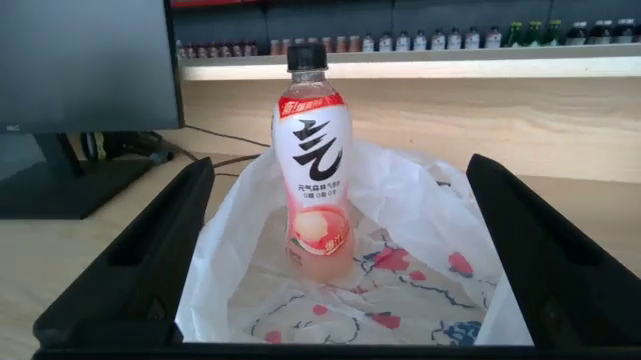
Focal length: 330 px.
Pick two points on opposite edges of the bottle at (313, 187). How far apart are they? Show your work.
Real size ≈ 20.6 cm
Edge pixels: (310, 44), (315, 280)
Apparent size = √((315 - 310)² + (280 - 44)²) = 236 px
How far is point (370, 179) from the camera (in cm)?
37.6
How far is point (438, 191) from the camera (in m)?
0.341
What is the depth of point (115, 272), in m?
0.071
